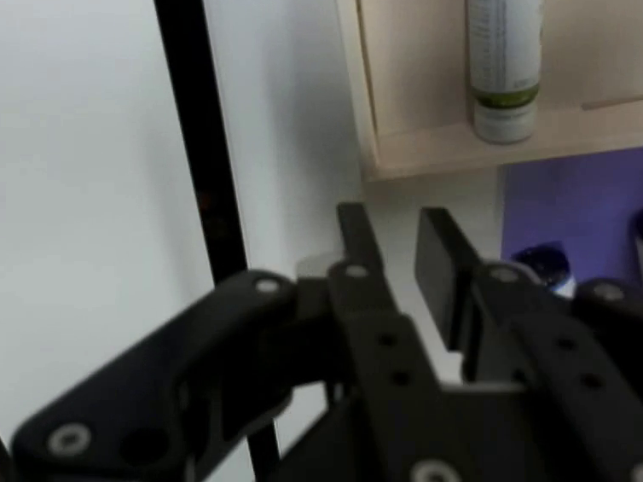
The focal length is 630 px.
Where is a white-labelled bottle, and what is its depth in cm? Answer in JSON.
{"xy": [506, 22], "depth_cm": 21.7}
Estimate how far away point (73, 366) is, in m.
0.352
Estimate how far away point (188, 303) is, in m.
0.318
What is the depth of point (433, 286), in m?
0.157
